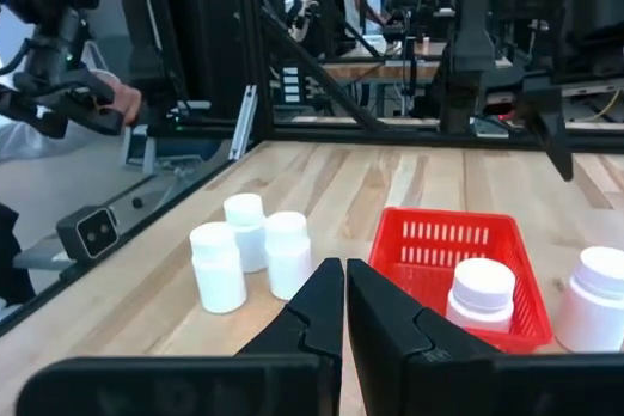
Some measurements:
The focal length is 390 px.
Would denying that the pill bottle located at (599, 298) is to the left of the white bottle cap located at (485, 279) be a mistake?
Answer:
No
If this photo were flipped vertically, top to bottom, would the pill bottle located at (599, 298) be on the right or left side of the white bottle cap located at (485, 279)?
Answer:
Right
